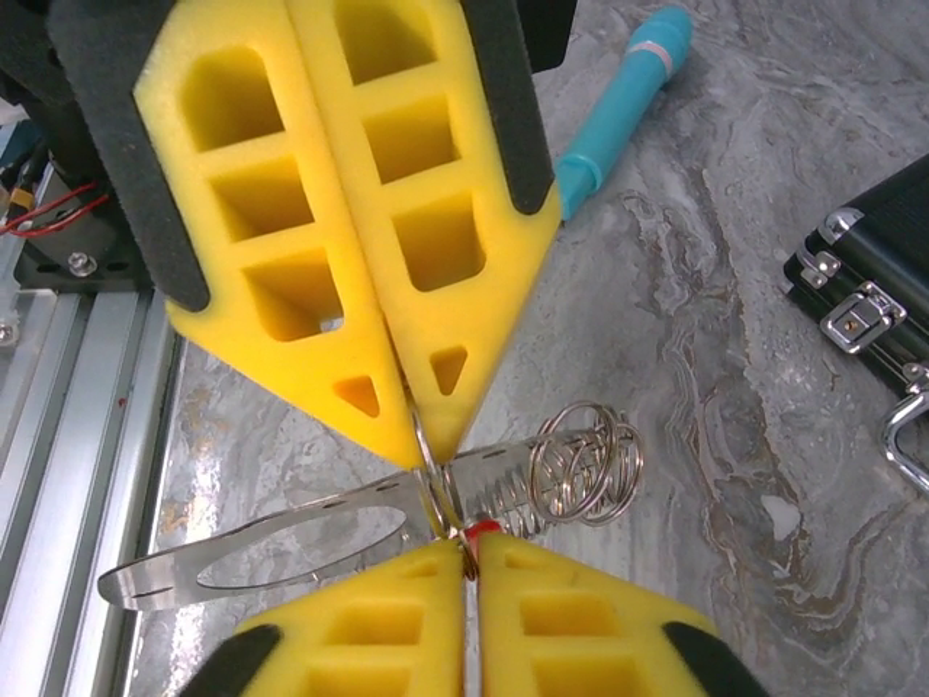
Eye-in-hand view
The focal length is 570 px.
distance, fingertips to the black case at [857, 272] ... 30.1 cm
